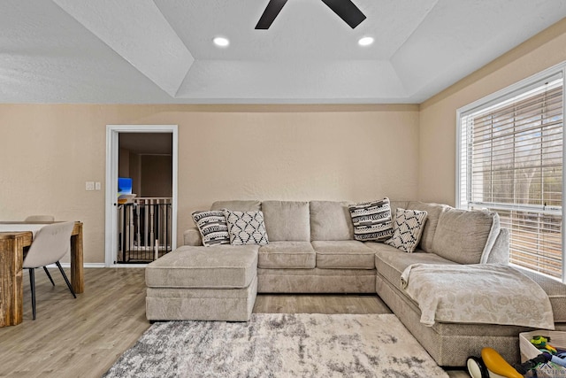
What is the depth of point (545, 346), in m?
1.69
